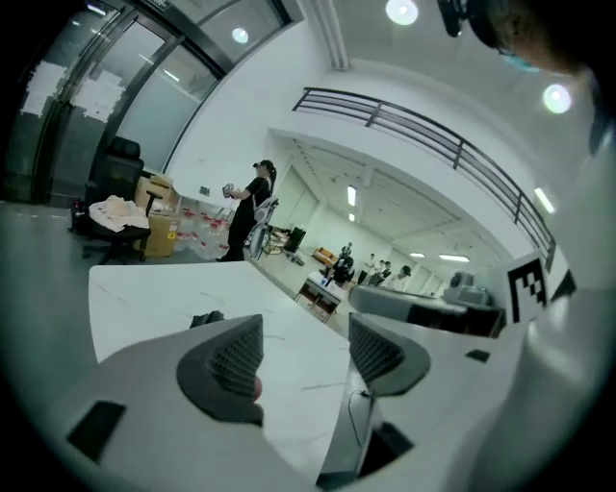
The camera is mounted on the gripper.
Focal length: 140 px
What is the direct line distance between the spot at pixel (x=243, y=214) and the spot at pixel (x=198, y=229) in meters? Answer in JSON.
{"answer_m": 0.76}
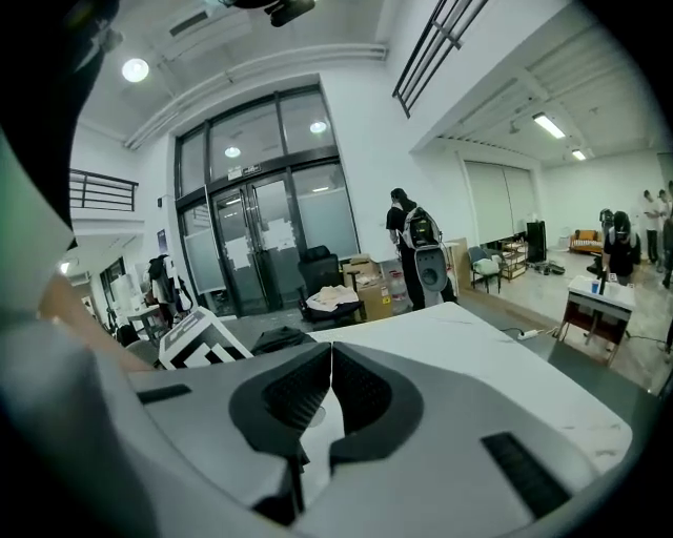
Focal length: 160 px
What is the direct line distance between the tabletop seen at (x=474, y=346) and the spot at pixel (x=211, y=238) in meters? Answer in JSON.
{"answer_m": 3.67}
